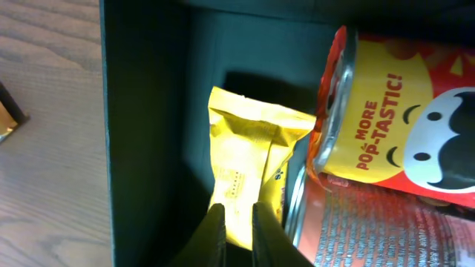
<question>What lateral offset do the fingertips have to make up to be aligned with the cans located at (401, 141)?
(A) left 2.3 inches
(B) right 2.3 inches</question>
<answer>(B) right 2.3 inches</answer>
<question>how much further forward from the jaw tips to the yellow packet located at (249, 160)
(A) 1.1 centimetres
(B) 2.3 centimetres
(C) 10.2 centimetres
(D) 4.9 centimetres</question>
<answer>(D) 4.9 centimetres</answer>
